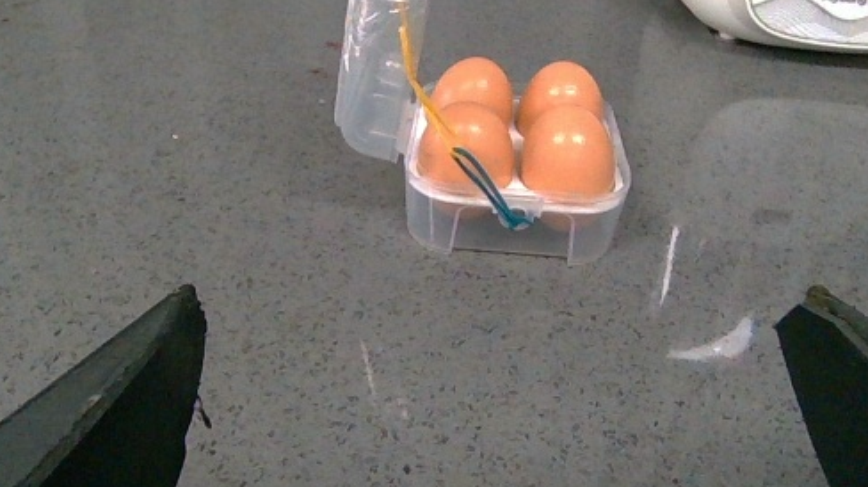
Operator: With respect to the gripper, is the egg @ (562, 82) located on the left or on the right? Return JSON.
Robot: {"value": "right"}
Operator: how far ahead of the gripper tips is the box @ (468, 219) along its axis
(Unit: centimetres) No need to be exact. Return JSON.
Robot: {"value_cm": 18}
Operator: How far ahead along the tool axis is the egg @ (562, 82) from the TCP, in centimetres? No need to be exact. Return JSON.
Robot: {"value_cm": 24}
